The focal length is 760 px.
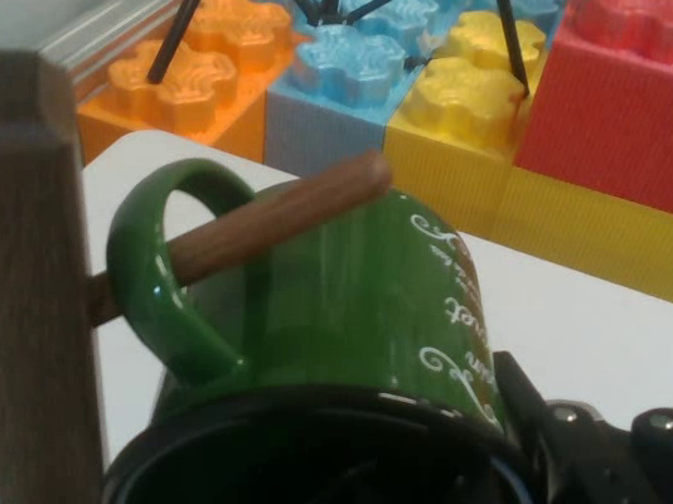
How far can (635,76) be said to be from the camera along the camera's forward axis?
2.460ft

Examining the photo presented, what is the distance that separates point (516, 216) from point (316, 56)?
300 millimetres

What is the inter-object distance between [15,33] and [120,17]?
0.121m

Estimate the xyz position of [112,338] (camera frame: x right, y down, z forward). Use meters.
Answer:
(-0.142, 0.055, 0.489)

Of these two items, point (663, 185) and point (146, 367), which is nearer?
point (146, 367)

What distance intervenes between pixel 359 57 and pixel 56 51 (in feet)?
1.112

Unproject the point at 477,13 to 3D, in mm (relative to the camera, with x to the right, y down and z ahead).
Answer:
(191, -325, 1045)

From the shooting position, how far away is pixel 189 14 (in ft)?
2.553

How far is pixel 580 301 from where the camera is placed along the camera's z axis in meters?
0.561

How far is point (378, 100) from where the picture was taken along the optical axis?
35.63 inches

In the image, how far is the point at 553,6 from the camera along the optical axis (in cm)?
109.6

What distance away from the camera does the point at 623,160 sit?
806 mm

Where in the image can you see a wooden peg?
(279, 221)

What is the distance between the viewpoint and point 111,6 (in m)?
0.865

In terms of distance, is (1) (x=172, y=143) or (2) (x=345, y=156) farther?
(2) (x=345, y=156)

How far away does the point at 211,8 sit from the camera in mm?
938

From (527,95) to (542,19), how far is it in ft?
0.717

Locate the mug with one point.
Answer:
(361, 304)

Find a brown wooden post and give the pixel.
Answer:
[14,316]

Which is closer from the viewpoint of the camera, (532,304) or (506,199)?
(532,304)
